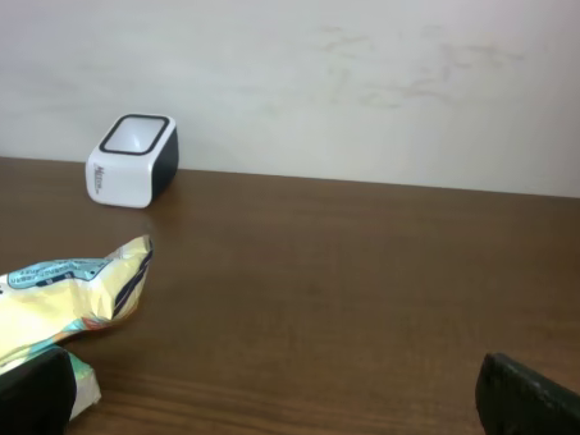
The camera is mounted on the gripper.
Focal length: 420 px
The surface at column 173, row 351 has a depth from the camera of 12.7in.
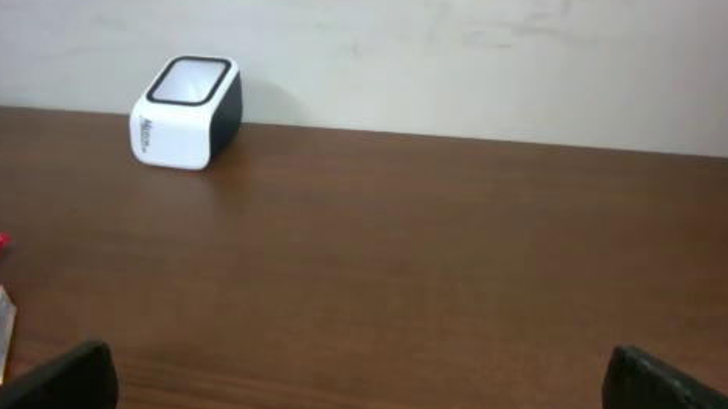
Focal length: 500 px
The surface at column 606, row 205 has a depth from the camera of 19.7in.
